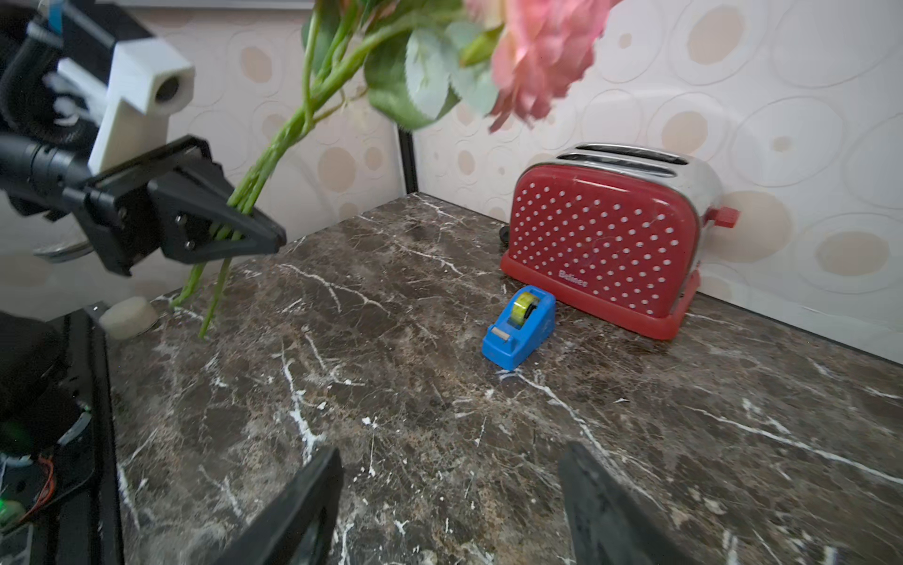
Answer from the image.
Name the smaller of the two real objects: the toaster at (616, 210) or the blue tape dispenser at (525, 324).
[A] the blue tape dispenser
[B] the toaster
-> A
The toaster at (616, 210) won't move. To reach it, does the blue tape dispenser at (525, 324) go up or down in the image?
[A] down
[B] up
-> B
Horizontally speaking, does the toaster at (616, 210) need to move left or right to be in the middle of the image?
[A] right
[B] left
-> B
